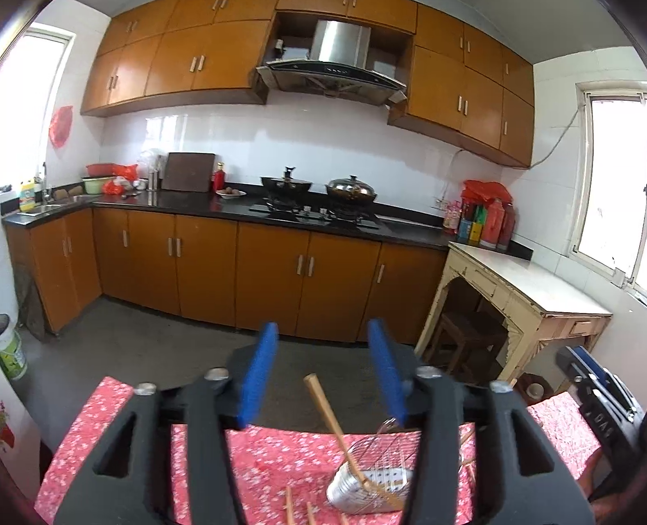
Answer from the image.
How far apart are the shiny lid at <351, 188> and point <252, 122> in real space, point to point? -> My estimate is 0.89 m.
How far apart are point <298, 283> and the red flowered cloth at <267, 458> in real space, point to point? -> My estimate is 1.09 m.
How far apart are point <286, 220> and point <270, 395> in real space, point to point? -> My estimate is 0.88 m.
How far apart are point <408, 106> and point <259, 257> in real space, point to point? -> My estimate is 1.22 m.
